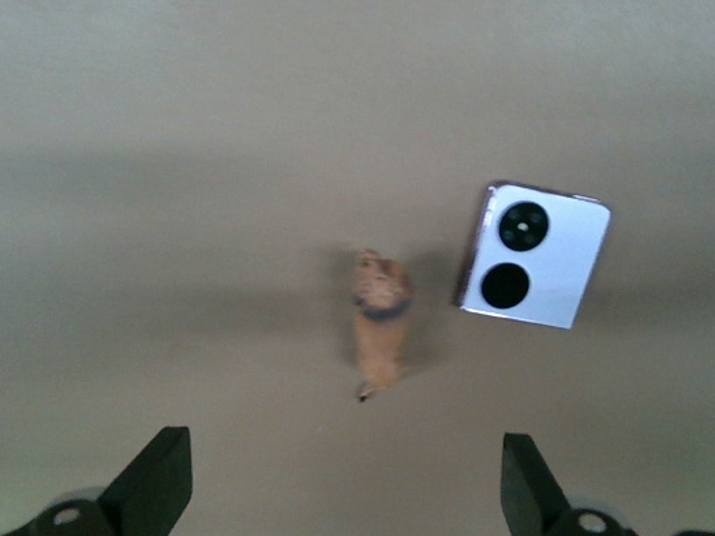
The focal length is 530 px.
Forward distance along the tool axis, fingertips to the phone seen at x=536, y=257? Roughly is fine. Answer in a sentence.
Answer: The approach-axis offset between the TCP and the phone seen at x=536, y=257 is 0.16 meters.
Q: in the gripper's own frame, how should the end effector translate to align with the lion statue seen at x=380, y=321? Roughly is fine. Answer in a sentence.
Answer: To aim the arm at the lion statue seen at x=380, y=321, jog it 0.01 meters right and 0.02 meters up.
Across and up/down, how far is the phone seen at x=536, y=257 from where the TCP is pointing? Roughly is fine. Answer in a sentence.
Answer: Lining the jaws up with the phone seen at x=536, y=257 requires a translation of 0.10 meters right and 0.05 meters up.
how far ahead of the gripper tips is the lion statue seen at x=380, y=321 along its axis
Roughly is fine. Answer in a sentence.
Answer: To be level with the lion statue seen at x=380, y=321, the gripper must still advance 0.12 meters.
